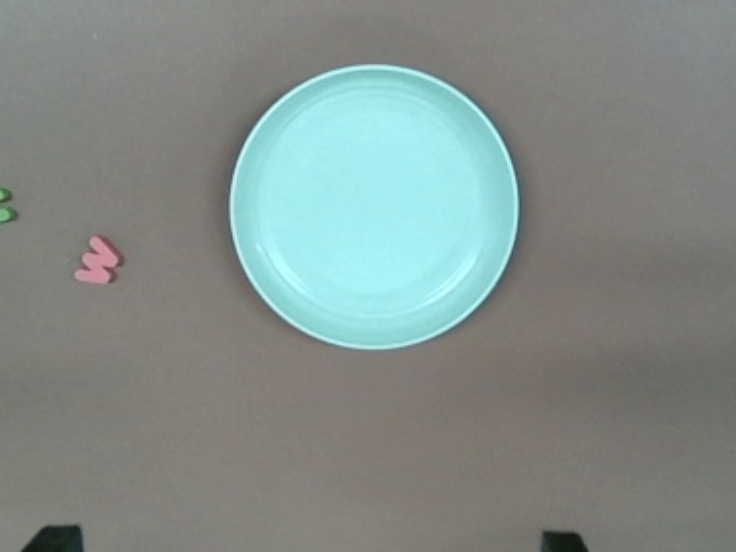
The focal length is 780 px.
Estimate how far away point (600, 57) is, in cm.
53.4
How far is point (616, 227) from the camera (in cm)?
56.2
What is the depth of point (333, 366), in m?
0.588
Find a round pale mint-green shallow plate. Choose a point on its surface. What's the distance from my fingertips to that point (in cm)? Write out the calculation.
Where the fingertips would meet: pixel (318, 549), depth ≈ 16.4 cm
Round pale mint-green shallow plate: pixel (376, 181), depth ≈ 55.2 cm
Forward = object depth - fingertip depth = 55.2 - 16.4 = 38.8 cm
Right of the fingertips ≈ 1.5 cm
Down from the fingertips ≈ -12.0 cm
Distance = √(forward² + right² + down²) = √(38.8² + 1.5² + (-12.0)²) = 40.6 cm
